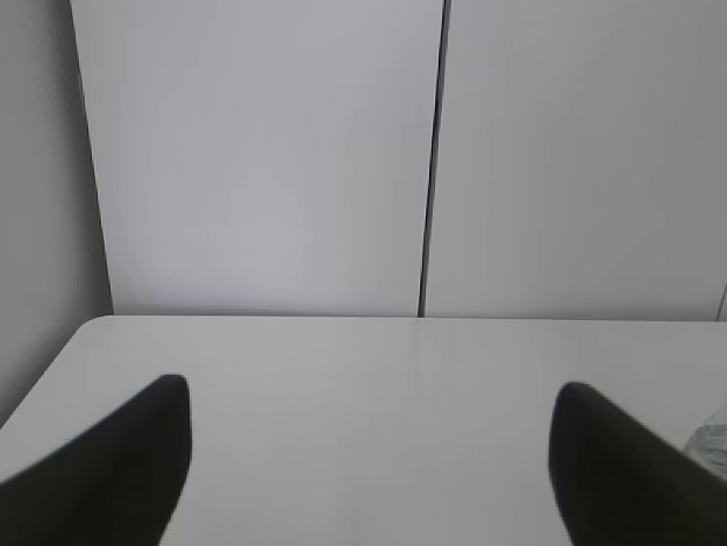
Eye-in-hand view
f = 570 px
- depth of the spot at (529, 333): 691 millimeters
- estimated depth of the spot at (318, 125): 608 millimeters
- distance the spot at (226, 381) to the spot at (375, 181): 267 millimeters
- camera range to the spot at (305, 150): 621 millimeters
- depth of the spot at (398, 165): 629 millimeters
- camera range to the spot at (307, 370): 603 millimeters
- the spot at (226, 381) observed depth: 583 millimeters
